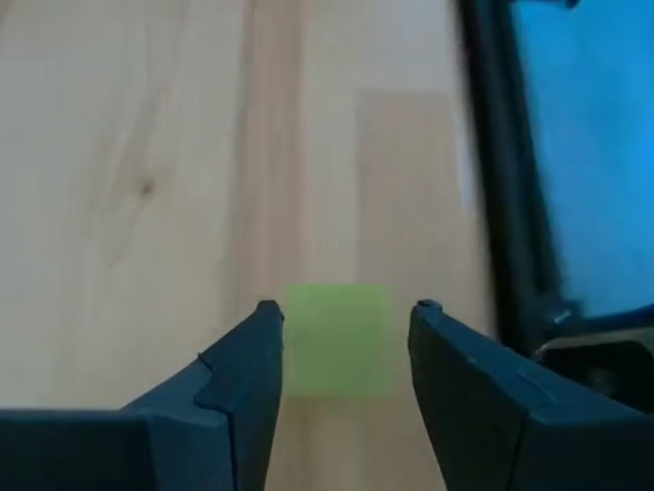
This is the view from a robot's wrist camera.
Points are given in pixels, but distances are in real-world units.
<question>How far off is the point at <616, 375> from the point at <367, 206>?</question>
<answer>Somewhere around 9.5 centimetres.</answer>
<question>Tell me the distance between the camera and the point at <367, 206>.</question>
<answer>The camera is 17.3 centimetres from the point at <367, 206>.</answer>
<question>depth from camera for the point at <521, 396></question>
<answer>About 6.4 centimetres.</answer>
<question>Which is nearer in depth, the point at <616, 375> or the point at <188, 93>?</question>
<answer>Pretty sure it's the point at <616, 375>.</answer>
